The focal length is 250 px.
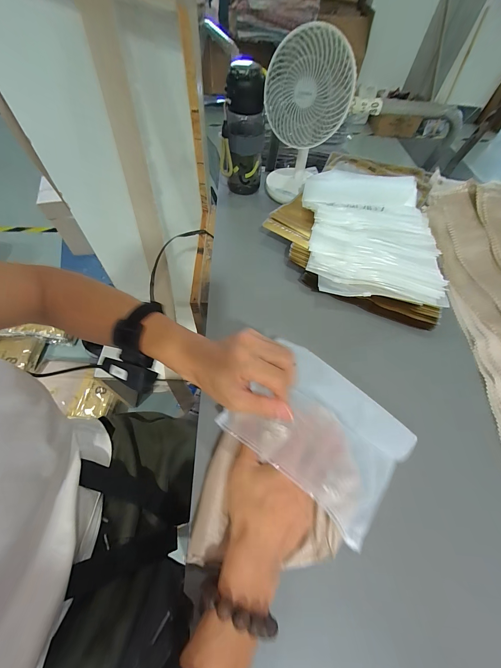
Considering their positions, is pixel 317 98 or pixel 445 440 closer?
pixel 445 440

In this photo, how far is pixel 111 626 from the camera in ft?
1.022

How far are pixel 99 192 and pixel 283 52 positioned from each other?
466 millimetres

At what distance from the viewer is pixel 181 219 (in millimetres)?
658

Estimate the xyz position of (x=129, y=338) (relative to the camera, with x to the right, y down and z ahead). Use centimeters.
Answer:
(-14.4, 0.6, 30.3)

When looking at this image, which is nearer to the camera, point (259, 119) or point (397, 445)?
point (397, 445)

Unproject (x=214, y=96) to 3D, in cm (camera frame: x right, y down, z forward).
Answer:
(-30.1, -200.2, 215.5)

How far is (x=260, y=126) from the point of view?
0.549 metres

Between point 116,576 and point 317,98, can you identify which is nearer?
point 116,576

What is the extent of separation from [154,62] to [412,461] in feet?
2.582

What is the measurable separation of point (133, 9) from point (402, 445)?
2.333 ft

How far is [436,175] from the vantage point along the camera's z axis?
0.626m

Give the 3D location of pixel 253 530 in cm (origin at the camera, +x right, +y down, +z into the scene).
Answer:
(0.2, 19.5, 25.0)

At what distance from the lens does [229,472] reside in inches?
11.55

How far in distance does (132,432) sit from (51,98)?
1.991 feet

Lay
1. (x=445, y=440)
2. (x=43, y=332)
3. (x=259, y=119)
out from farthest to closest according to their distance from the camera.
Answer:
(x=43, y=332)
(x=259, y=119)
(x=445, y=440)

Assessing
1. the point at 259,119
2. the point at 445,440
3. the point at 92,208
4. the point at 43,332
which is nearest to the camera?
the point at 445,440

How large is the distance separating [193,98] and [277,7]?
226.5 cm

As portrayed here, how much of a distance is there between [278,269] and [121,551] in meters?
0.514

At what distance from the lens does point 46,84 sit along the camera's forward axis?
0.434 meters

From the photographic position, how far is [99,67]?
1.357ft

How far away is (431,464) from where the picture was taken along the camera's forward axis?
393mm

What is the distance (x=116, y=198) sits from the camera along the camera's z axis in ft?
1.981
